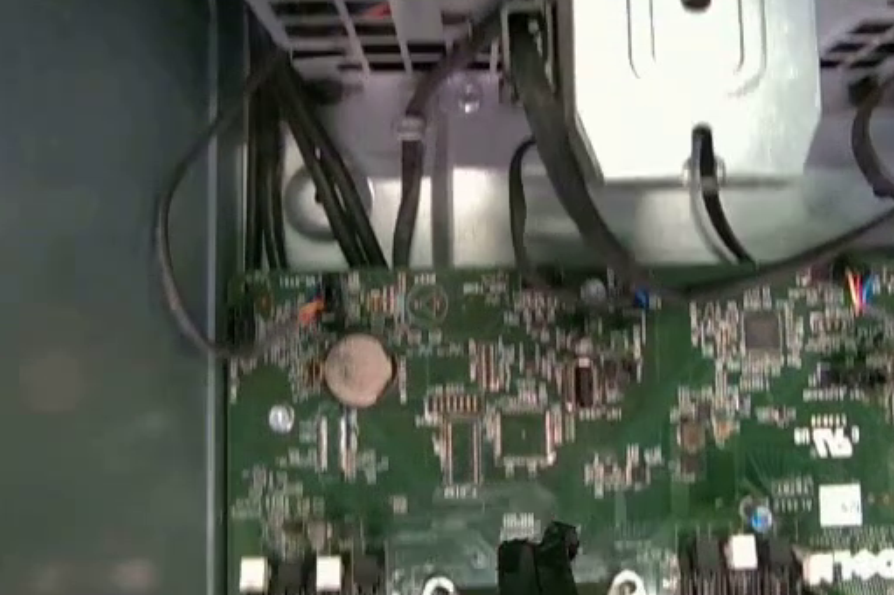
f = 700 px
Tell me how wide the coin battery is. Report lengths in millimeters.

21

